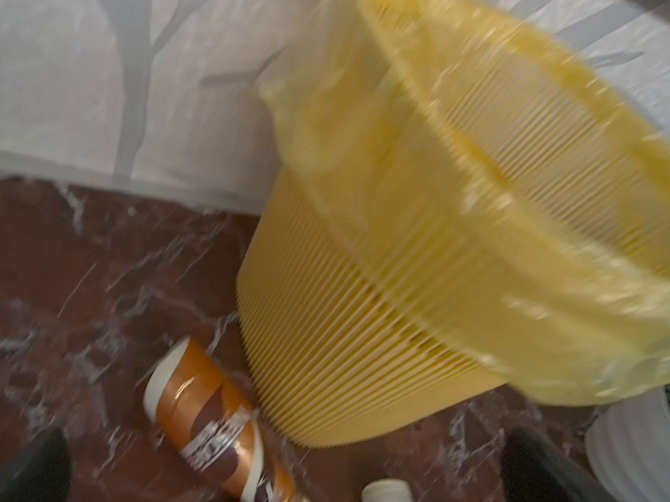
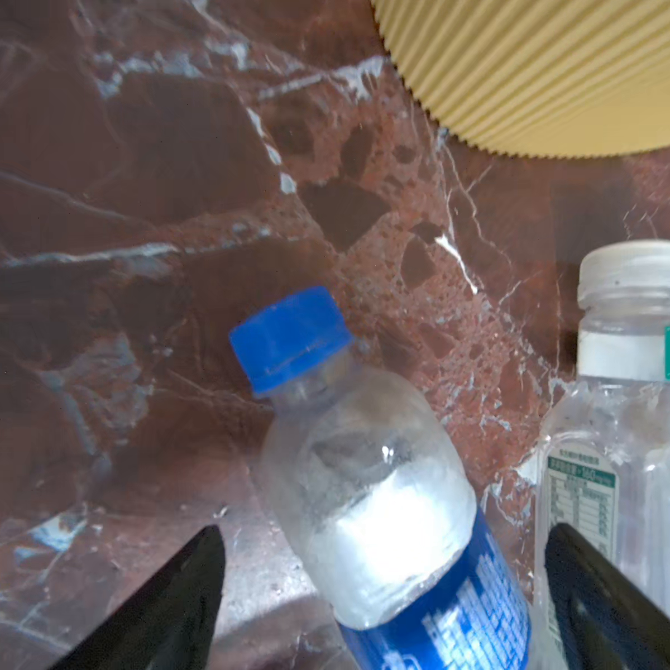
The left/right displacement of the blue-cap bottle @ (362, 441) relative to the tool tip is 0.5 centimetres to the left.
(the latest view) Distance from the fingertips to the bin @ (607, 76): 12.8 centimetres.
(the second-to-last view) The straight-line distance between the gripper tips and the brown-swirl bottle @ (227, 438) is 25.1 centimetres.
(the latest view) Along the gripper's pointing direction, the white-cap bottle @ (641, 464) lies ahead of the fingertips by 2.9 centimetres.
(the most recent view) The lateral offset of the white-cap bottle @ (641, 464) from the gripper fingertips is 8.4 centimetres to the right.
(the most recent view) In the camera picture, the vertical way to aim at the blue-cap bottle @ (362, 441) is up.
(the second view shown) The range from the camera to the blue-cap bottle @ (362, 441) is 9.5 centimetres.
